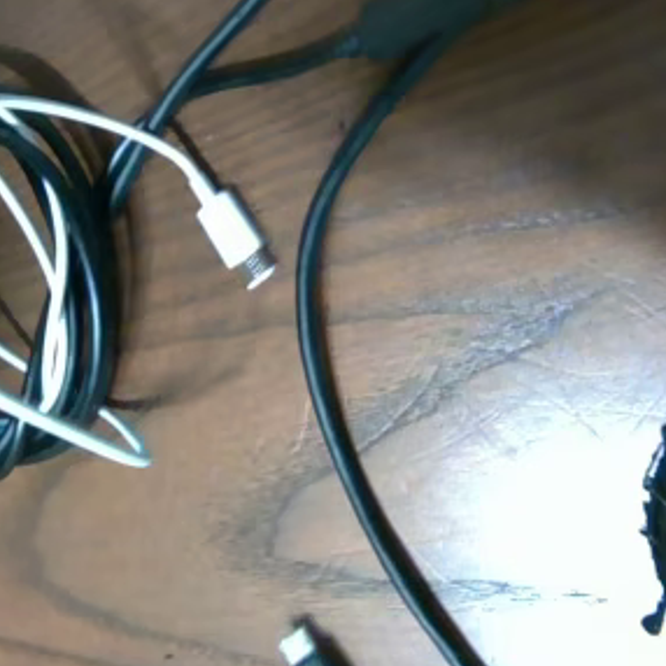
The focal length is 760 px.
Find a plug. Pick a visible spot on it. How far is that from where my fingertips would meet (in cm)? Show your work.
Where the fingertips would meet: pixel (247, 527), depth ≈ 9.5 cm
Plug: pixel (234, 231), depth ≈ 18.8 cm
Ahead = object depth − fingertip depth = 18.8 − 9.5 = 9.3 cm
Right of the fingertips ≈ -0.4 cm
Down from the fingertips ≈ -3.9 cm
Total distance = √(ahead² + right² + down²) = √(9.3² + (-0.4)² + (-3.9)²) = 10.1 cm
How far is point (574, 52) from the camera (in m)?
0.14
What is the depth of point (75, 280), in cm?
20.5
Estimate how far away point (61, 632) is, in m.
0.24
